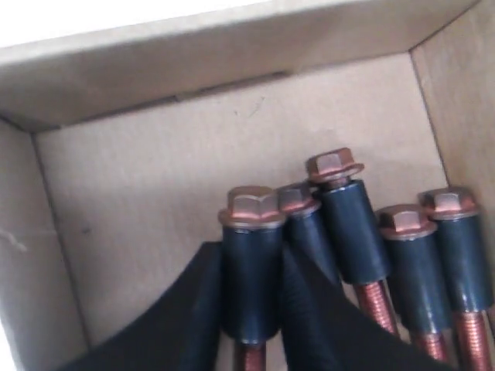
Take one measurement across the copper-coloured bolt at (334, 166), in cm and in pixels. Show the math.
Real size: about 1.2 cm
Edges: (330, 152), (340, 186)
Size in pixels = sqrt((340 - 330)^2 + (186 - 152)^2) = 35 px
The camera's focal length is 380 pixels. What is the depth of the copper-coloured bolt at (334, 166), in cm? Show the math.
Distance = focal length * real size / size in pixels = 380 * 1.2 / 35 = 13.0 cm
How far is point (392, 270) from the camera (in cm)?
12.7
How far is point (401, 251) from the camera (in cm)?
12.7
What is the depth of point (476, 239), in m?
0.134
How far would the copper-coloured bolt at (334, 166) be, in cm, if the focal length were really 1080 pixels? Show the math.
Distance = focal length * real size / size in pixels = 1080 * 1.2 / 35 = 37.0 cm
